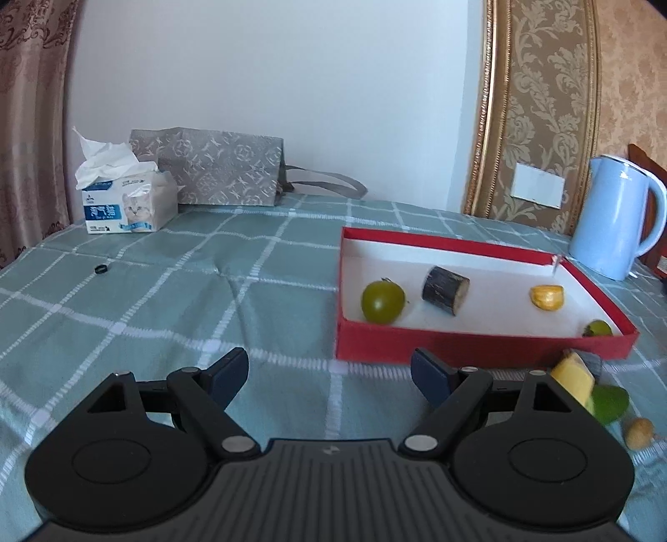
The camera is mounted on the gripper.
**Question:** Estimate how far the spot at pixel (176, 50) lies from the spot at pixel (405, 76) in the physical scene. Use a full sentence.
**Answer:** The 3D distance between the spot at pixel (405, 76) and the spot at pixel (176, 50) comes to 0.627 m.

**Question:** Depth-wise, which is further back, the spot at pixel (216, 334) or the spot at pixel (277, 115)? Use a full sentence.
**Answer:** Measured from the camera, the farther of the spot at pixel (216, 334) and the spot at pixel (277, 115) is the spot at pixel (277, 115).

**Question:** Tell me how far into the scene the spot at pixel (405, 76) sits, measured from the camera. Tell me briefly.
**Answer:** The depth of the spot at pixel (405, 76) is 0.650 m.

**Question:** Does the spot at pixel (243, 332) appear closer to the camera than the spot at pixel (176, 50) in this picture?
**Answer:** yes

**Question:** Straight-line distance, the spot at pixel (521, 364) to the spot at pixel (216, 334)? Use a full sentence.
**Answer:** The estimated distance from the spot at pixel (216, 334) to the spot at pixel (521, 364) is 0.235 m.

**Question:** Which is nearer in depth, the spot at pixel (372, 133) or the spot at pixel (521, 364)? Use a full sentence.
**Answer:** Depth-wise, of the spot at pixel (372, 133) and the spot at pixel (521, 364), the nearer is the spot at pixel (521, 364).

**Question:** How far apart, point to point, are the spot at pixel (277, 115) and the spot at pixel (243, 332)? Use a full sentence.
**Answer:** The Euclidean distance from the spot at pixel (277, 115) to the spot at pixel (243, 332) measures 0.666 m.

